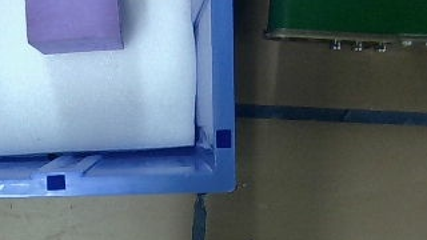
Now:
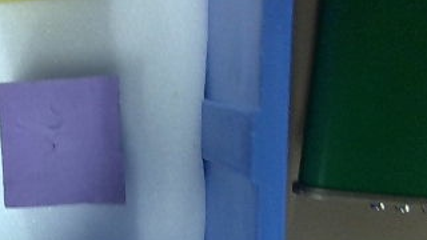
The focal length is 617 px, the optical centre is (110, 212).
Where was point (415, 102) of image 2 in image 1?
out of view
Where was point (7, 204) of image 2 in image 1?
[30, 43]
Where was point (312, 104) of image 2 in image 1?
out of view
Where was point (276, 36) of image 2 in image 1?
out of view
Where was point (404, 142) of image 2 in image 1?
out of view
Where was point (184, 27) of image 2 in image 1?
out of view
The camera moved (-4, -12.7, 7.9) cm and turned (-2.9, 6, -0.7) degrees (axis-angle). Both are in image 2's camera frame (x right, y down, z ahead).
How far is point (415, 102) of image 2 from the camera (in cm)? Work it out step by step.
In image 1: out of view, so can't triangulate
Estimated depth ~ 31.8 cm
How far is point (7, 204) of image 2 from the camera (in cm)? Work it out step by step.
In image 1: (30, 43)
Lens distortion: small
Corrected for the turn = (30, 43) rotated by (2.9, -6, 0.7) degrees = (-36, 4)
Disparity in y = 4 - 204 = -200 px
Pixels from centre = 4 - 212 = -208 px
Depth = (focal length * move down - pixels from centre * move ahead) / disparity = (617 * (-12.7) - (-208) * 7.9) / (-200) = (-7835.9 - (-1643.2)) / (-200) = -6192.7 / (-200) = 31.0 cm
